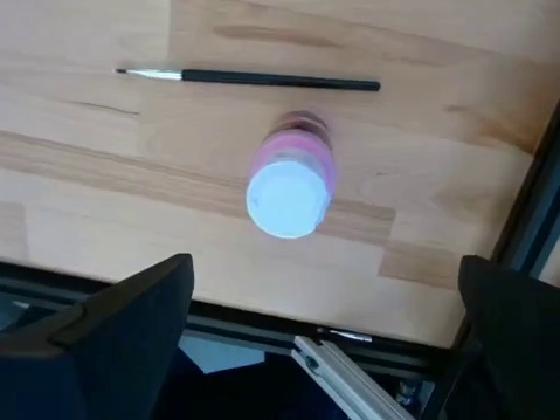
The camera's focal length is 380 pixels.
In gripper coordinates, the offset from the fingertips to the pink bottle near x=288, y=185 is 13mm to the left, 20mm up and 19mm forward.
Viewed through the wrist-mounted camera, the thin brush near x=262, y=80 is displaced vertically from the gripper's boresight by 47mm up.
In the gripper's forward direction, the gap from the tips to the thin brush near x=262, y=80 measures 116mm.
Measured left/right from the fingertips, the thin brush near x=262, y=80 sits 28mm to the left.
